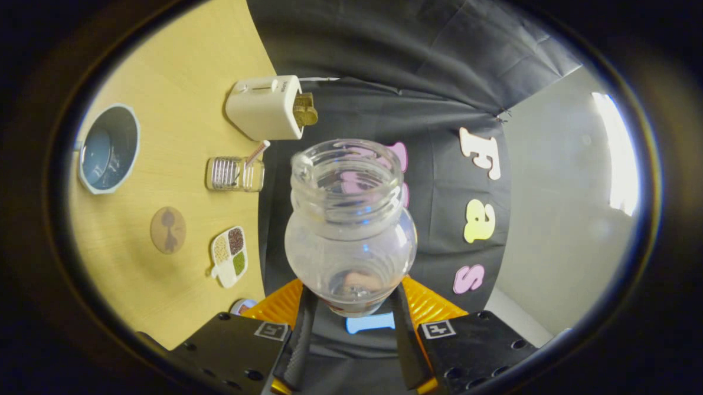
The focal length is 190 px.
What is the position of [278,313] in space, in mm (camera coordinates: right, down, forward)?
(-40, 71, 81)

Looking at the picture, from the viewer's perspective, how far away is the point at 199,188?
29.2cm

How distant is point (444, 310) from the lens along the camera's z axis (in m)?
0.08

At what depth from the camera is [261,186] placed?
1.346ft

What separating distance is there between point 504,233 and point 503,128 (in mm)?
862

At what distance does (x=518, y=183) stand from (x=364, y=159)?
1.35 metres

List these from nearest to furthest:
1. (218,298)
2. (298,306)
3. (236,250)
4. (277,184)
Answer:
(298,306)
(218,298)
(236,250)
(277,184)

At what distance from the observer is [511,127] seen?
0.92m

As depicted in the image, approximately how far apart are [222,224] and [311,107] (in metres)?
0.41

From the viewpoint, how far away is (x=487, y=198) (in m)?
0.87

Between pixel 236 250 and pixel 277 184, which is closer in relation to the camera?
pixel 236 250

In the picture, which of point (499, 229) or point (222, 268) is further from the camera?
point (499, 229)

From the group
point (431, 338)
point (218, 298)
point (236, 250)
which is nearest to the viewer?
point (431, 338)

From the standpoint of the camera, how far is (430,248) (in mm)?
783

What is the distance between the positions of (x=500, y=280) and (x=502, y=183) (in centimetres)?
78.4

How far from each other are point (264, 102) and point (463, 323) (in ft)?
1.55

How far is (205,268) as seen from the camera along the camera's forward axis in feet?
0.93

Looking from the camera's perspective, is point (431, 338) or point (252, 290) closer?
point (431, 338)

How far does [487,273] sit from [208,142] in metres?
1.33

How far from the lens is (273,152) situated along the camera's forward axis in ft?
2.57

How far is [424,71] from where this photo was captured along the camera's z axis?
713 millimetres

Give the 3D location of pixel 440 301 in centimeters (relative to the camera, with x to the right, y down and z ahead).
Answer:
(5.1, 6.9, 8.8)

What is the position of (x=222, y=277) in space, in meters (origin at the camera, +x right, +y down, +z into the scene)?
(-0.282, 0.197, 0.316)
